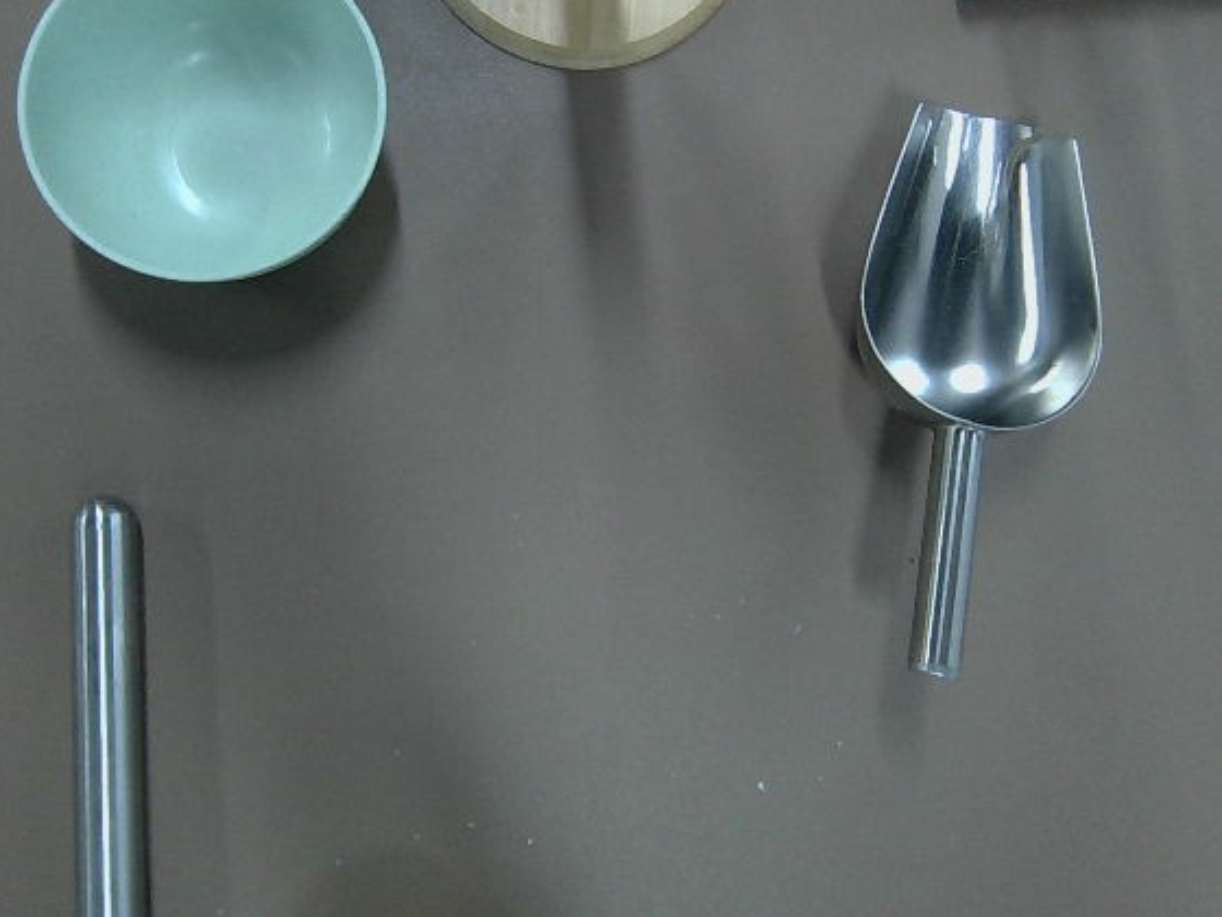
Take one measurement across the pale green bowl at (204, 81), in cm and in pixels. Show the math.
Real size: about 13.3 cm
Edges: (18, 104), (385, 104)
Apparent size = 385 - 18 = 367 px
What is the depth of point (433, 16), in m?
0.437
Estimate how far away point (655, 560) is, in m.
0.423
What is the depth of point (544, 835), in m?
0.412
